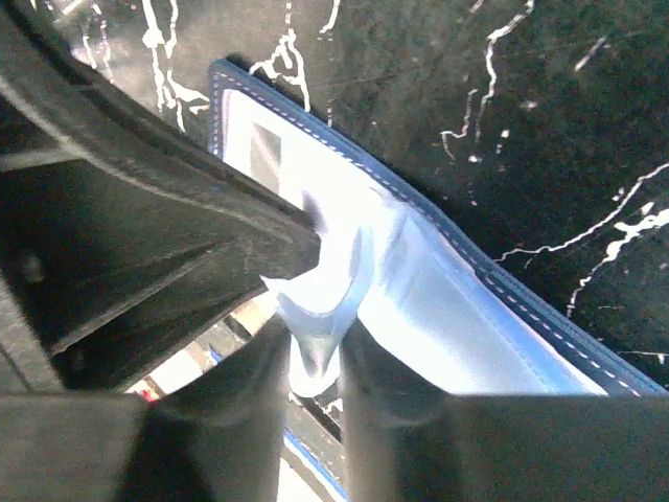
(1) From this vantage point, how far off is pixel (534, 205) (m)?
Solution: 0.097
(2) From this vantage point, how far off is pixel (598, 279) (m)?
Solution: 0.097
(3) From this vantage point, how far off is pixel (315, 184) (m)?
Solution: 0.132
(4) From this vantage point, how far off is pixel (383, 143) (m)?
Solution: 0.115
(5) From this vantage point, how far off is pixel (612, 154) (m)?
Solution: 0.082
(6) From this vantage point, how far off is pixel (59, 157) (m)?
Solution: 0.072
